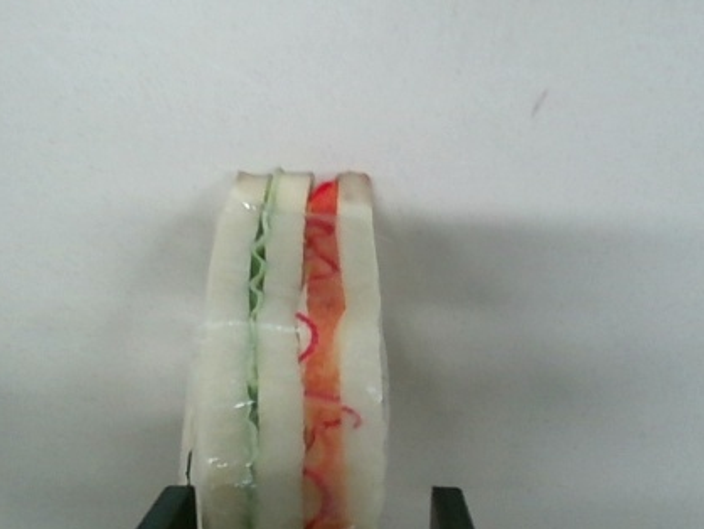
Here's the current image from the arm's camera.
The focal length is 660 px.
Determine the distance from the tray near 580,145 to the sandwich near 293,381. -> 5.3 inches
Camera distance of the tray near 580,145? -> 8.9 inches
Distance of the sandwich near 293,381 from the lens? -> 6.2 inches
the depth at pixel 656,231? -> 9.2 inches
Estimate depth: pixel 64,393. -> 9.2 inches
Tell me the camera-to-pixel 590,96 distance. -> 8.7 inches
